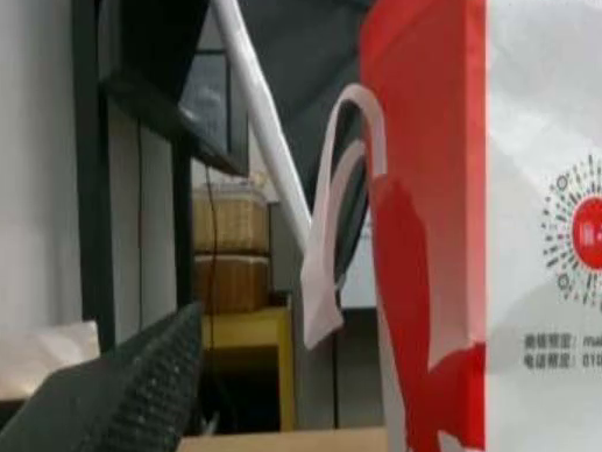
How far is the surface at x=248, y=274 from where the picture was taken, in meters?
The camera is separated from the surface at x=248, y=274 by 2.503 m.
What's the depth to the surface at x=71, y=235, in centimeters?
From where the picture was taken, the surface at x=71, y=235 is about 115.4 cm away.
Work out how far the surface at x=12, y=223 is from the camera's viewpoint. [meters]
The estimated depth of the surface at x=12, y=223 from the camera is 1.025 m.
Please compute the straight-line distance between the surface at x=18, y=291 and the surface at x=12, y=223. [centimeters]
Taking depth into account, the surface at x=18, y=291 and the surface at x=12, y=223 are 8.6 cm apart.
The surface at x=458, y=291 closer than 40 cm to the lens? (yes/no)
Yes.
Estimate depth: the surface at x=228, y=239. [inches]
The surface at x=228, y=239 sits 97.1 in from the camera.
